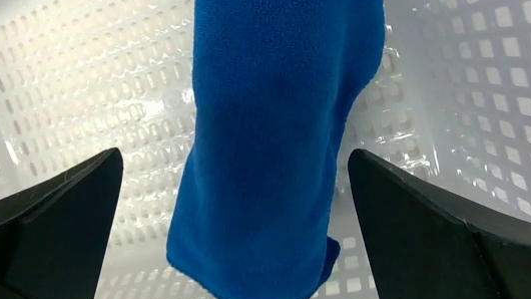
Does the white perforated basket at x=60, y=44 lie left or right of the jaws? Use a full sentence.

To line up with the white perforated basket at x=60, y=44, the gripper must shift left.

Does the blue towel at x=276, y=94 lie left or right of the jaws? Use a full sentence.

To line up with the blue towel at x=276, y=94, the gripper must shift right.

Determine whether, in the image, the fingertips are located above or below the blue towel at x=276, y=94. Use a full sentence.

In the image, the fingertips are below the blue towel at x=276, y=94.

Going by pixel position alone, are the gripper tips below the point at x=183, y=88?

Yes.

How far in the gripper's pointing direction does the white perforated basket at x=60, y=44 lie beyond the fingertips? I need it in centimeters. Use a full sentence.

The remaining forward travel before the fingers are even with the white perforated basket at x=60, y=44 is 11.3 centimeters.

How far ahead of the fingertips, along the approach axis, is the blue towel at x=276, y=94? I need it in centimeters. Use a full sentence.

The remaining forward travel before the fingers are even with the blue towel at x=276, y=94 is 1.7 centimeters.

